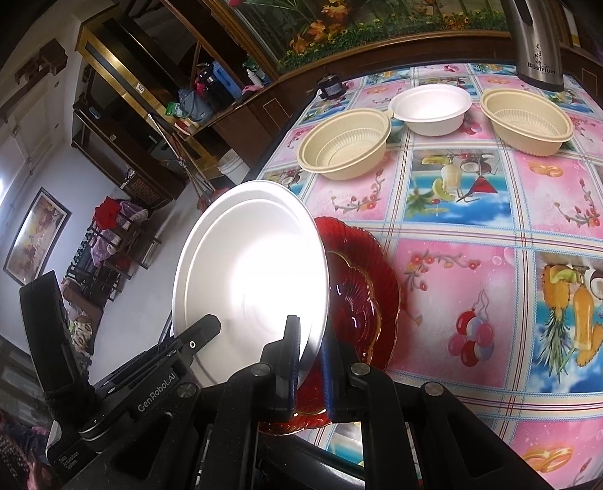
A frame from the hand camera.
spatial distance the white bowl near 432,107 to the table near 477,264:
0.285 meters.
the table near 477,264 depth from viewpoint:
0.176 meters.
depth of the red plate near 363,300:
0.179 meters.
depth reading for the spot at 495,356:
0.127 meters.
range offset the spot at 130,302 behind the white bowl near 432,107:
2.180 meters.
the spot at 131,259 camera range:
2.587 meters.
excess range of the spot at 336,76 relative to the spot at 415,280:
0.310 meters.
